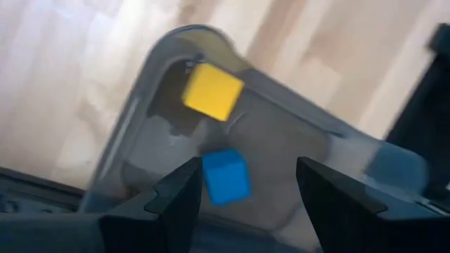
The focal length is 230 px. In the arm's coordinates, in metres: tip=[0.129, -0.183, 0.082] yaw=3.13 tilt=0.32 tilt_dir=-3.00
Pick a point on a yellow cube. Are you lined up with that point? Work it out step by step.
Yellow cube: pixel (213, 90)
Going straight down, the gripper lands at: (205, 121)
Offset right in the picture: about -0.001 m
Offset up in the picture: about 0.031 m
Picture right, in the arm's axes = (cos(yaw), sin(yaw)) = (cos(3.13), sin(3.13)) = (-1.000, 0.012)
Picture up, in the arm's axes = (-sin(yaw), cos(yaw)) = (-0.012, -1.000)
Move = offset right * picture right + offset up * picture up = -0.001 * (-1.000, 0.012) + 0.031 * (-0.012, -1.000) = (0.001, -0.031) m
New position = tip + move = (0.129, -0.183) + (0.001, -0.031) = (0.130, -0.214) m
Distance to move = sqrt(0.001^2 + (-0.031)^2) = 0.031 m
Lined up (within 0.02 m)? 0.031 >= 0.02, so no
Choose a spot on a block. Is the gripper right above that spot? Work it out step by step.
Block: pixel (226, 172)
Going straight down, the gripper lands at: (205, 121)
Offset right in the picture: about 0.006 m
Offset up in the picture: about -0.030 m
Picture right, in the arm's axes = (cos(yaw), sin(yaw)) = (cos(3.13), sin(3.13)) = (-1.000, 0.012)
Picture up, in the arm's axes = (-sin(yaw), cos(yaw)) = (-0.012, -1.000)
Move = offset right * picture right + offset up * picture up = 0.006 * (-1.000, 0.012) + (-0.030) * (-0.012, -1.000) = (-0.006, 0.030) m
New position = tip + move = (0.129, -0.183) + (-0.006, 0.030) = (0.123, -0.153) m
Distance to move = sqrt((-0.006)^2 + 0.030^2) = 0.031 m
Lined up (within 0.02 m)? 0.031 >= 0.02, so no
